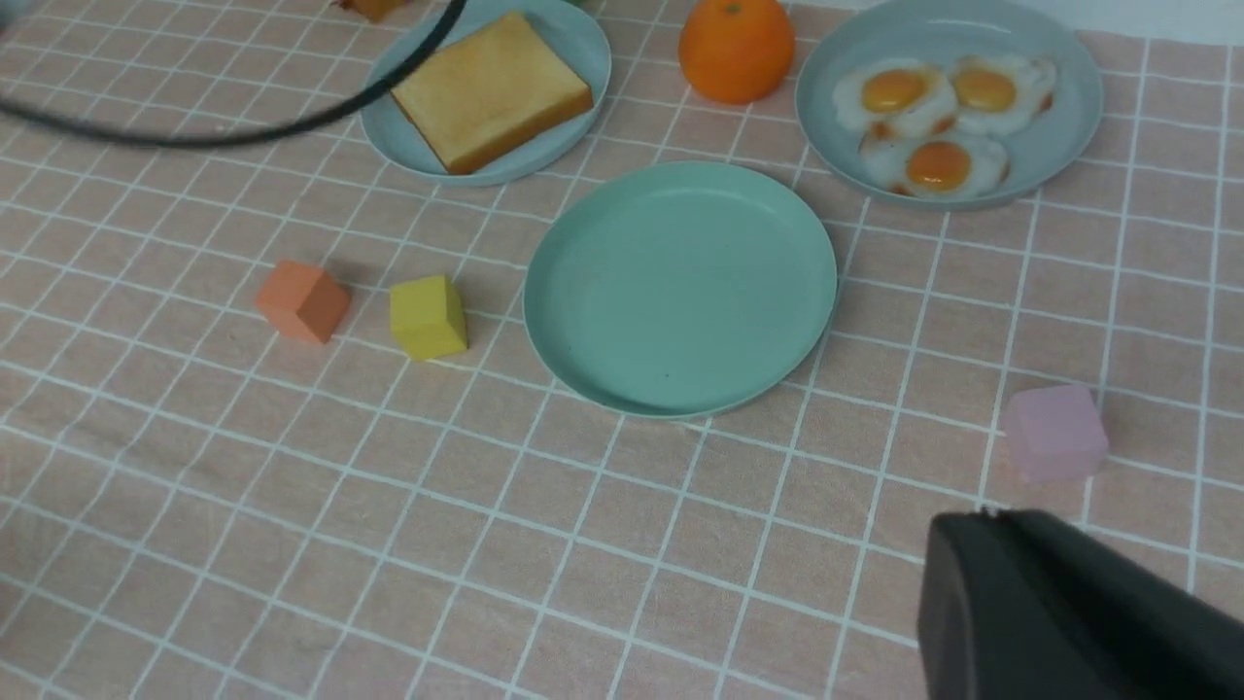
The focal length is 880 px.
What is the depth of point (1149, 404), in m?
0.452
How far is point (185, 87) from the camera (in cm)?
72.9
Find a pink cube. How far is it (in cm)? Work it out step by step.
Position in the image: (1052, 421)
Endpoints: (1049, 388), (1061, 479)
Size in the image = √((1061 − 1049)² + (479 − 388)²) = 92 px
Actual size ≈ 4.5 cm
Distance from the camera = focal length × actual size ÷ size in the image = 880 × 4.5 ÷ 92 = 43.0 cm
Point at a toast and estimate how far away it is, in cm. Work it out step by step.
Position in the image: (494, 90)
Endpoints: (419, 130), (558, 56)
Size in the image = √((558 − 419)² + (130 − 56)²) = 157 px
Actual size ≈ 10.8 cm
Distance from the camera = focal length × actual size ÷ size in the image = 880 × 10.8 ÷ 157 = 60.5 cm
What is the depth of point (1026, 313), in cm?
49.1
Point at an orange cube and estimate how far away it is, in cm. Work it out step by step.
Position in the image: (304, 299)
Endpoints: (282, 333), (323, 269)
Size in the image = √((323 − 282)² + (333 − 269)²) = 76 px
Actual size ≈ 4.9 cm
Distance from the camera = focal length × actual size ÷ size in the image = 880 × 4.9 ÷ 76 = 56.7 cm
